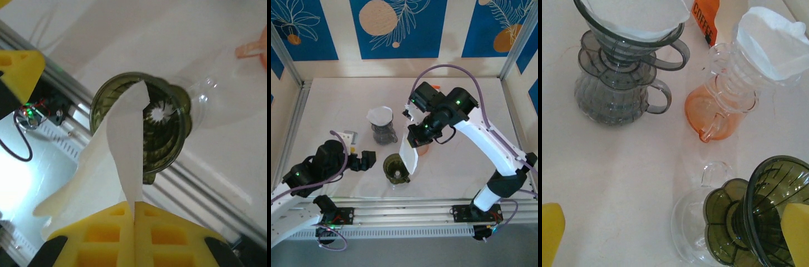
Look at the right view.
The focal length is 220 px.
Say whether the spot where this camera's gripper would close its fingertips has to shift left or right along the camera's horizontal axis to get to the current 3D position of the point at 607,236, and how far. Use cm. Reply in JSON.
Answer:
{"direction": "left", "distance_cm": 8.3}

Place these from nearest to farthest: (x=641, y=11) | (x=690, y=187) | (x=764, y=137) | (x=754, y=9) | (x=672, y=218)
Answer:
(x=641, y=11), (x=754, y=9), (x=672, y=218), (x=690, y=187), (x=764, y=137)

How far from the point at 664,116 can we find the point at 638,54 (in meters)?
0.168

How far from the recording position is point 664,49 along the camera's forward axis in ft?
1.436

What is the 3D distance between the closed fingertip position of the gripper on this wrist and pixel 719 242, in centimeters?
14.8

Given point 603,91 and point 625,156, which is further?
point 625,156

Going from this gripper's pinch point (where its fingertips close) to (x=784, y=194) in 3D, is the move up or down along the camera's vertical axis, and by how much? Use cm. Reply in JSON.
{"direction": "down", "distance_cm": 2.6}

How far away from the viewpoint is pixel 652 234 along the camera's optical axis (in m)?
0.287

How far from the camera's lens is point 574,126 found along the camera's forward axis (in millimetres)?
306

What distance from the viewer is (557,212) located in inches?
3.48

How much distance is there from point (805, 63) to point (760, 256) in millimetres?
222

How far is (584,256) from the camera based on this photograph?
0.249 m

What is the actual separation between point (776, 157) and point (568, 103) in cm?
28.2

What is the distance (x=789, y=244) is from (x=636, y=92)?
243 mm

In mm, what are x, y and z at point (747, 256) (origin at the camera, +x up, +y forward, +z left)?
(-122, 218, -72)

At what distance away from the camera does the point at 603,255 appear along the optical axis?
0.257 m

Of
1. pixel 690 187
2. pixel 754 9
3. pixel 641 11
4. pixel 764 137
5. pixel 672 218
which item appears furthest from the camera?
pixel 764 137

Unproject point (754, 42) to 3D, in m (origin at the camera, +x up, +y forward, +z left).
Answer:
(0.096, 0.233, -0.084)

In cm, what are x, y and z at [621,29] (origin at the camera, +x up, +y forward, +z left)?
(8.4, 17.4, 4.4)

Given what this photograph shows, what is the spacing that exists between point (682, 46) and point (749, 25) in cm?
9.0

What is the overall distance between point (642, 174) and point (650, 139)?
58 millimetres

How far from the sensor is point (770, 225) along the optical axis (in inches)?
8.92

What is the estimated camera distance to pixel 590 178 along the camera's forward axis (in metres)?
0.286

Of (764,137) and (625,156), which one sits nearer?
(625,156)

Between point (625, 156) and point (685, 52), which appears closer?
point (685, 52)

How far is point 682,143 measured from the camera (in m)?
0.361

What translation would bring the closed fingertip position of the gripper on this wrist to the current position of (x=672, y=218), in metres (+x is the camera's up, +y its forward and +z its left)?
(-0.083, 0.210, 0.004)
